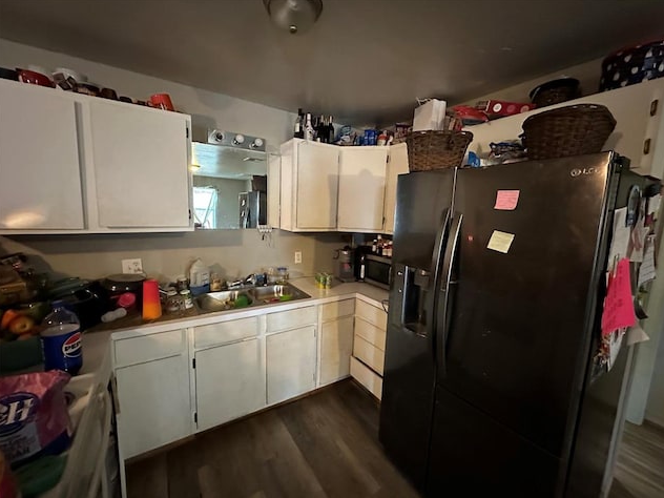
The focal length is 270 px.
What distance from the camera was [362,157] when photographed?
2.21 metres

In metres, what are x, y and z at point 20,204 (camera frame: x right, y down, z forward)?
(-1.50, -0.21, 1.31)

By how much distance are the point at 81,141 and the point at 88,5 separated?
597 millimetres

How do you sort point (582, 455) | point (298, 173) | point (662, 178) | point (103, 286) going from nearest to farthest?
point (582, 455) → point (662, 178) → point (103, 286) → point (298, 173)

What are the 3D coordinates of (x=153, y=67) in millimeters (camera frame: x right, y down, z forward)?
(-1095, -1114, 1677)

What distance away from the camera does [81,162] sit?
4.64ft

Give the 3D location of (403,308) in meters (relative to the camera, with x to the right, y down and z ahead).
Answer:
(0.39, 0.32, 1.50)

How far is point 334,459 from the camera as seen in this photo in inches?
66.7

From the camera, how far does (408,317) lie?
4.97 ft

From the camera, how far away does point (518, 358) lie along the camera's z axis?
39.9 inches

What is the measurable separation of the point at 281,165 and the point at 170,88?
0.88m

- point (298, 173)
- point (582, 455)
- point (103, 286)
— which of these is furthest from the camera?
point (298, 173)

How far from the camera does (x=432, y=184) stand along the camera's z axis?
51.6 inches

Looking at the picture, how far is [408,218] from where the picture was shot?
4.74 ft

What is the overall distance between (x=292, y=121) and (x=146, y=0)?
1276 millimetres

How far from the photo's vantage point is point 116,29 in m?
1.33

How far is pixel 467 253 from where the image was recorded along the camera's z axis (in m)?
1.16

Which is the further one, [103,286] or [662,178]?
[103,286]

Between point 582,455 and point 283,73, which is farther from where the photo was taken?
point 283,73

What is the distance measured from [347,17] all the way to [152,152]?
126 centimetres

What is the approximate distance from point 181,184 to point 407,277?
1458mm

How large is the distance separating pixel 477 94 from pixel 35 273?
9.55 feet
